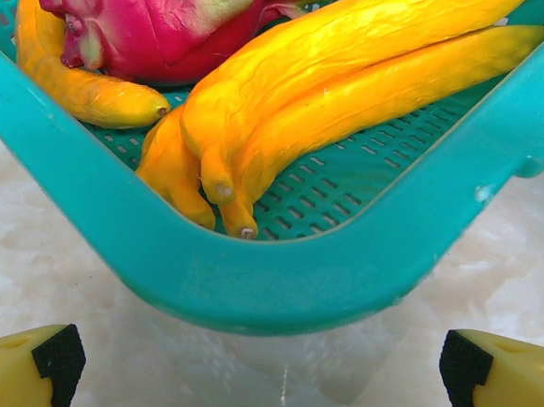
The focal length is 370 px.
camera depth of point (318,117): 17.9cm
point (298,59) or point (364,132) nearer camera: Point (298,59)
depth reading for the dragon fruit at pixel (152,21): 18.2cm
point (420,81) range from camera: 18.7cm
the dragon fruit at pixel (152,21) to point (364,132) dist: 13.0cm
